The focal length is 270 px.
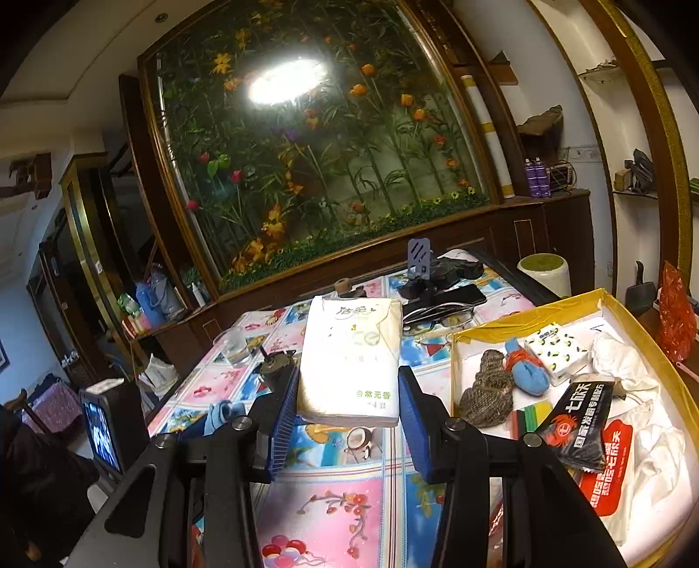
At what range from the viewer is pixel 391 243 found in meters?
1.381

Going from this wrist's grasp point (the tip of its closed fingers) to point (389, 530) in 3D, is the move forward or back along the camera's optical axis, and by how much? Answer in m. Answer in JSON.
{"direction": "forward", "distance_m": 0.036}

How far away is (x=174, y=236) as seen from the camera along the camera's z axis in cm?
157.0

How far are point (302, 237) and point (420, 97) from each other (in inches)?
43.26

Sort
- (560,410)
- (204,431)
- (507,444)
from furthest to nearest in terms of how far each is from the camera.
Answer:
(204,431), (560,410), (507,444)

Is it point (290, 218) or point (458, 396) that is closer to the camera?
point (458, 396)

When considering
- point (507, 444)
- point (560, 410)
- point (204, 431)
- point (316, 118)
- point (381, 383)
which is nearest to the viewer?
point (507, 444)

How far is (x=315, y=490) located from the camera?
23.0 centimetres

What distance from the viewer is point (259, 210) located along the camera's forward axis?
1.464 m

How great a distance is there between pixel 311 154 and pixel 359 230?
1.689ft

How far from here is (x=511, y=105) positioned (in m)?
1.137

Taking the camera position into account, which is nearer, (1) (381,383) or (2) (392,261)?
(1) (381,383)

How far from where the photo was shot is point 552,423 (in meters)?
0.144

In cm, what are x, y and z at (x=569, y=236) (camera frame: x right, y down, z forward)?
(127.3, -37.3, 108.7)

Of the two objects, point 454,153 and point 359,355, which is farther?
point 454,153

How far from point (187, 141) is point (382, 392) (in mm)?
1914

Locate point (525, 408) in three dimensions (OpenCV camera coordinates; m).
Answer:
(0.171, 0.100, 0.198)

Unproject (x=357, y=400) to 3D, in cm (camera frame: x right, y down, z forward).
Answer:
(0.5, 4.1, 10.7)

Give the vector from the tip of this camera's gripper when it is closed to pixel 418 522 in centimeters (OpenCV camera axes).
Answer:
(6.1, 15.0, 3.5)

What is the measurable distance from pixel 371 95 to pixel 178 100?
4.279 ft

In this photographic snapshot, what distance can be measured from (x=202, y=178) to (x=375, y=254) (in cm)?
119.6

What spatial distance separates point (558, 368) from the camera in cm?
20.5

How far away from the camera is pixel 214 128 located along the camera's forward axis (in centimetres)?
126.0

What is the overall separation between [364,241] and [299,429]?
1.239 meters

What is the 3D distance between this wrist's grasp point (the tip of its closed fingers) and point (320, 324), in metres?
0.029

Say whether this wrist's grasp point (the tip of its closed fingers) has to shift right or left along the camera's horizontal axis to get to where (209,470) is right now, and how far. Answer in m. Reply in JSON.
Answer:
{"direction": "left", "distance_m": 0.035}

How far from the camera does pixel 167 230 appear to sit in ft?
5.016
